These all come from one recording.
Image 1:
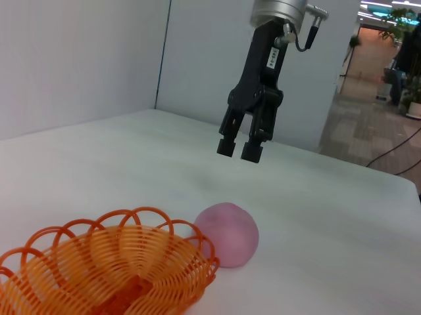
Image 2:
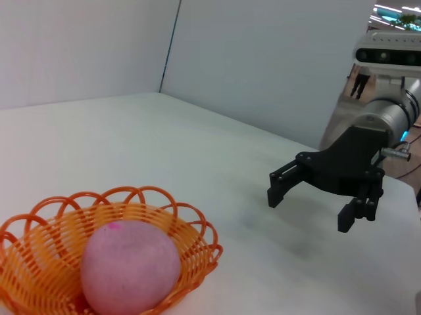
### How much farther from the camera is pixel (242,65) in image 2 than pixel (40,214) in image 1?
43.9 cm

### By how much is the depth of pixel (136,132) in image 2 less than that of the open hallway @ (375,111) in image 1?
344.8 cm

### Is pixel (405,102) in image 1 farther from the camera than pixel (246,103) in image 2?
yes

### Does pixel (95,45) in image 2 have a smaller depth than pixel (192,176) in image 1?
no

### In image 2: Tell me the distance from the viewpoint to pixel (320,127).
80.9 cm

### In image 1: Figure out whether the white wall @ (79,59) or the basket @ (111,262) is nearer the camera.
the basket

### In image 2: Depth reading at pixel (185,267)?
29.6 cm

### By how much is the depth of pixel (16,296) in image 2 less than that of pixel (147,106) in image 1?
63.6 cm

